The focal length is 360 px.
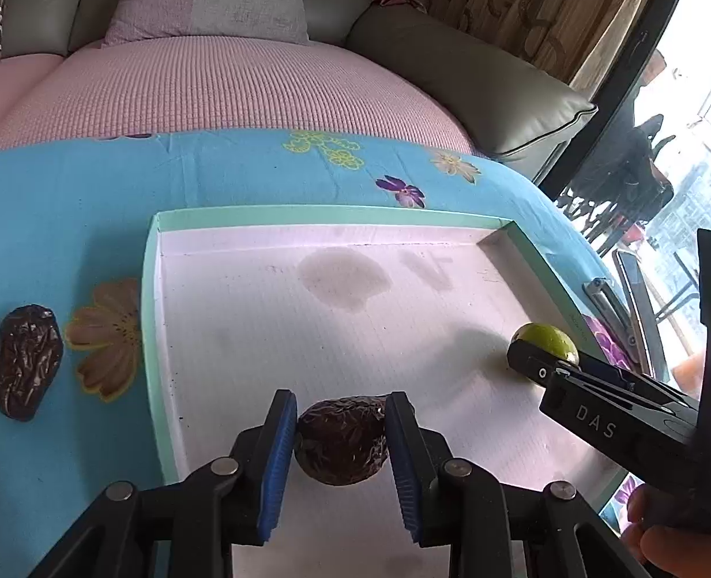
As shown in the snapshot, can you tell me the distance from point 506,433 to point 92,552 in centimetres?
20.4

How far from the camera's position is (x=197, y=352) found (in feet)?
0.501

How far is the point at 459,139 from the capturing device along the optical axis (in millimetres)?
520

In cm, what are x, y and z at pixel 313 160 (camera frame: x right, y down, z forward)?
(-3.6, -11.4, 29.9)

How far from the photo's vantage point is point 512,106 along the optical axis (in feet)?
1.675

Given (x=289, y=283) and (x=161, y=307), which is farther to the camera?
(x=289, y=283)

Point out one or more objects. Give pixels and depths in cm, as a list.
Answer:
- dark wrinkled date (342, 449): 11.1 cm
- sofa (227, 74): 37.5 cm

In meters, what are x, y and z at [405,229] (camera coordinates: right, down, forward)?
(0.036, -0.043, 0.252)

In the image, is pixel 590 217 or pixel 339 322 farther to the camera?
pixel 590 217

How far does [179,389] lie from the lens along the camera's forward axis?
0.138 m

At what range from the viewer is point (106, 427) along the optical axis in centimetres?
11.6

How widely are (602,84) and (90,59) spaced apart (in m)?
1.208

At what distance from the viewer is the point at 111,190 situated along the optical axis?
0.200 m

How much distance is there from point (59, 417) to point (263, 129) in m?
0.298

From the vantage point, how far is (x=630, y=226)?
3.161ft

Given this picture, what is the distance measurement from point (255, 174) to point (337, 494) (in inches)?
8.96

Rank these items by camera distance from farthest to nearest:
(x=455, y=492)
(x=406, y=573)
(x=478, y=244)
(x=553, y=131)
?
(x=553, y=131), (x=478, y=244), (x=406, y=573), (x=455, y=492)

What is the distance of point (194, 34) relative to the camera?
469 millimetres
